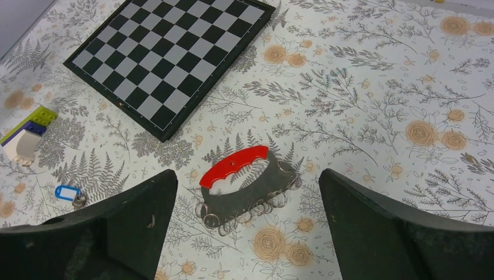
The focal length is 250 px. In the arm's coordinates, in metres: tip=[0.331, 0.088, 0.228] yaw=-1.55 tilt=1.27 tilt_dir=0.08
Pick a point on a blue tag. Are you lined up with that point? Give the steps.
Blue tag: at (66, 192)
Spot straight below the gripper: (280, 214)
Gap right in the image ≈ -0.358 m
Gap up in the image ≈ 0.040 m
Image right, in the arm's axes = (cos(yaw), sin(yaw)) = (cos(-1.55), sin(-1.55)) = (0.021, -1.000)
Image up, in the arm's axes = (-sin(yaw), cos(yaw)) = (1.000, 0.021)
Move = gap right × image right + gap up × image up = -0.358 × (0.021, -1.000) + 0.040 × (1.000, 0.021) = (0.032, 0.359) m
Target = tip + move = (0.331, 0.088) + (0.032, 0.359) = (0.363, 0.447) m
Distance to move = √(0.032² + 0.359²) = 0.360 m
Lined up (within 0.02 m)? 0.360 ≥ 0.02, so no
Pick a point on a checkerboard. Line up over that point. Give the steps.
Checkerboard: at (155, 58)
Spot straight below the gripper: (280, 214)
Gap right in the image ≈ -0.218 m
Gap up in the image ≈ 0.285 m
Image right, in the arm's axes = (cos(yaw), sin(yaw)) = (cos(-1.55), sin(-1.55)) = (0.021, -1.000)
Image up, in the arm's axes = (-sin(yaw), cos(yaw)) = (1.000, 0.021)
Move = gap right × image right + gap up × image up = -0.218 × (0.021, -1.000) + 0.285 × (1.000, 0.021) = (0.280, 0.224) m
Target = tip + move = (0.331, 0.088) + (0.280, 0.224) = (0.611, 0.312) m
Distance to move = √(0.280² + 0.224²) = 0.359 m
Lined up before the move (within 0.02 m)? 0.359 ≥ 0.02, so no
